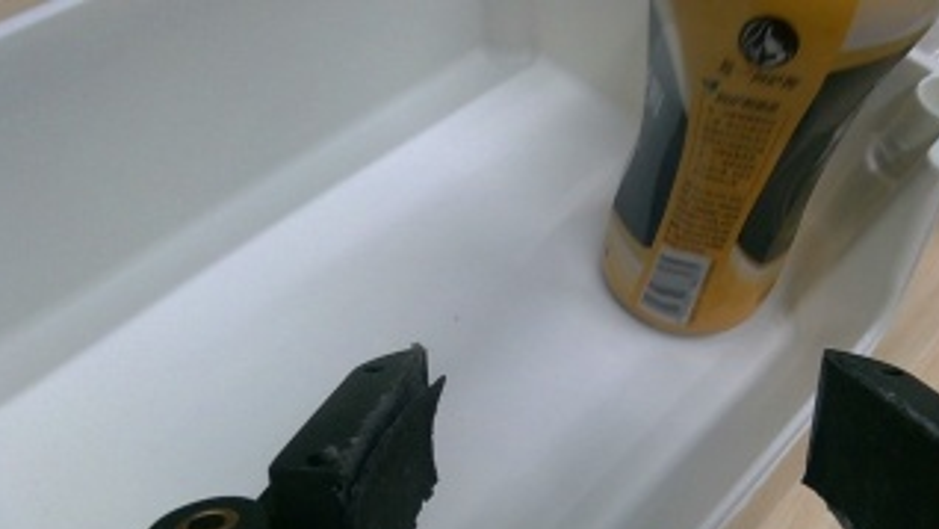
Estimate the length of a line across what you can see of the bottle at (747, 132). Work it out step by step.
Physical size ~ 5.0 cm
Edges: (648, 72), (820, 177)
Apparent size = sqrt((820 - 648)**2 + (177 - 72)**2) = 202 px
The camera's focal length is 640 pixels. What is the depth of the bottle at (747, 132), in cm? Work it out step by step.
Distance from the camera = focal length * physical size / apparent size = 640 * 5.0 / 202 = 15.8 cm
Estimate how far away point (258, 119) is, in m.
0.22
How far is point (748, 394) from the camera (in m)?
0.21
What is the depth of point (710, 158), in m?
0.15
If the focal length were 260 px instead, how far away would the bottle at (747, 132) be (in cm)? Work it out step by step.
Distance from the camera = focal length * physical size / apparent size = 260 * 5.0 / 202 = 6.4 cm
